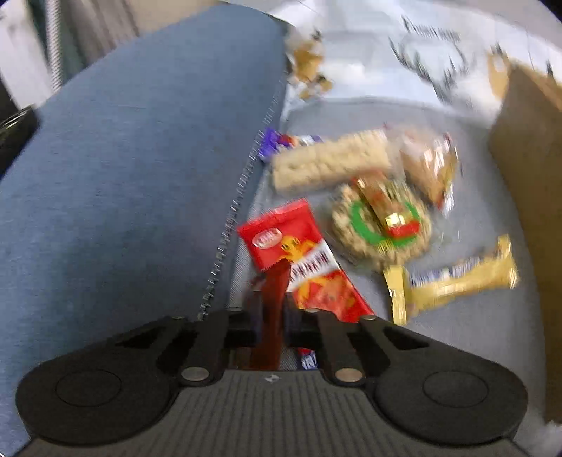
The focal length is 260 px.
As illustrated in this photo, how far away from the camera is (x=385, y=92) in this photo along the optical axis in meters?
0.316

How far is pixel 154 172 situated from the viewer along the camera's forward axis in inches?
4.11

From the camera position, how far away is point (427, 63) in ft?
1.120

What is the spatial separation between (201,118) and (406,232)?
15.7cm

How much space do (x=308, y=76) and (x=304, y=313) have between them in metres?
0.417

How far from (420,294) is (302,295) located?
0.084 meters

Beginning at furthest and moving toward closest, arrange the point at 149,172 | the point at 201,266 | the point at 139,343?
the point at 201,266 → the point at 149,172 → the point at 139,343

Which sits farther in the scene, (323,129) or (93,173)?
(323,129)

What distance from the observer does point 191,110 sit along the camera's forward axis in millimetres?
130

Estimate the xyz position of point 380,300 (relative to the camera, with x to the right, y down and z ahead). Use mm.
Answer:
(77, 47, 173)

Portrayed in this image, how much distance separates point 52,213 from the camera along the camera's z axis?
6.7cm

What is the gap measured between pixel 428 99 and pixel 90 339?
460mm

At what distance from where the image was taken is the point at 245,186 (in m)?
0.209

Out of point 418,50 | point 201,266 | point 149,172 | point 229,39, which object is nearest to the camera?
point 149,172

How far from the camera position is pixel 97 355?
0.190 feet

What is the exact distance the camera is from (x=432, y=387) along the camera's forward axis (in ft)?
0.155

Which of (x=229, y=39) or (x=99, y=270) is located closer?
(x=99, y=270)

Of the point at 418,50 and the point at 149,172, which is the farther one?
the point at 418,50

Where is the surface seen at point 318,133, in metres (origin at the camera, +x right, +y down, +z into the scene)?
(0.054, -0.122, 0.293)

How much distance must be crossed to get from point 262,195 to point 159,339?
0.602ft

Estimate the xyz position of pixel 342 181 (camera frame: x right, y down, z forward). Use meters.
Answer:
(0.060, -0.046, 0.218)

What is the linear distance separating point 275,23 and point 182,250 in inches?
13.70

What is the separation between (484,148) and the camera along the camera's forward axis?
241 mm
